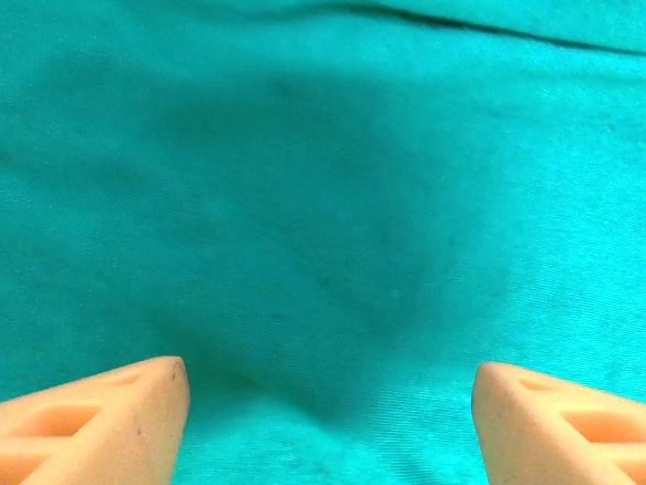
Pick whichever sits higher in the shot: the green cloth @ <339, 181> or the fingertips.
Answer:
the green cloth @ <339, 181>
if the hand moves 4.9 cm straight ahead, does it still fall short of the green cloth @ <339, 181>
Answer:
no
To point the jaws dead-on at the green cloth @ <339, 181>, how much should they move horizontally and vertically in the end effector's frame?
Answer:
right: 0.2 cm and up: 3.2 cm
